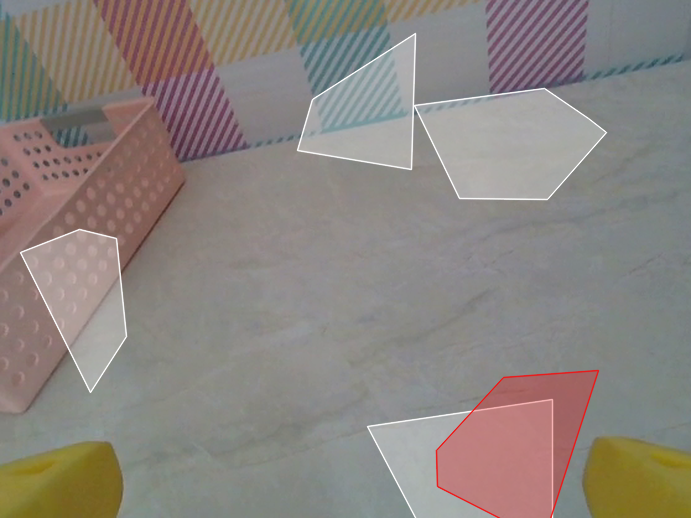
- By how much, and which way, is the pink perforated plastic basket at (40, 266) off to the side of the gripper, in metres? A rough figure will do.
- For the pink perforated plastic basket at (40, 266): 0.20m left.
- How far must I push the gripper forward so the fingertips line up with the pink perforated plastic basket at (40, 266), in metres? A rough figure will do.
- 0.22m more.
